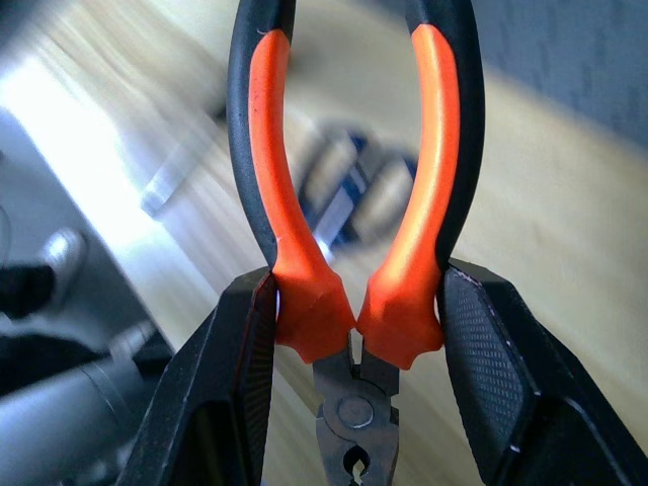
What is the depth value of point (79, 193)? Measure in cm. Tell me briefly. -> Somewhere near 36.0 centimetres.
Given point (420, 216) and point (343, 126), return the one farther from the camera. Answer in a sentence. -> Point (343, 126) is further away.
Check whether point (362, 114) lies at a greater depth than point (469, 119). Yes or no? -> yes
